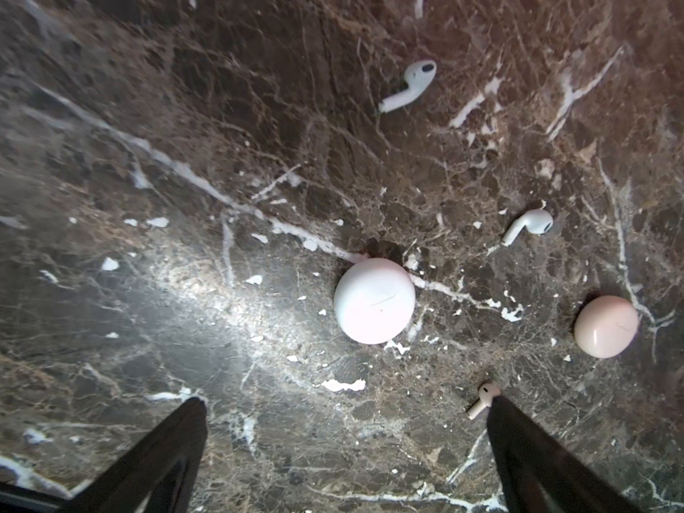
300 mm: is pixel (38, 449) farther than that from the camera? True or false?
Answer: false
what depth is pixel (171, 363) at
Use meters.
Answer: I'd say 0.166 m.
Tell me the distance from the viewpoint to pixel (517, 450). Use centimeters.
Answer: Approximately 8.2 cm.
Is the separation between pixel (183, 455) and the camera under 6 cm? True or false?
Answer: false
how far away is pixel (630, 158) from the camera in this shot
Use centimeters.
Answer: It's 20.9 cm away.
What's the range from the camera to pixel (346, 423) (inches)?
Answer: Looks like 8.3 in.
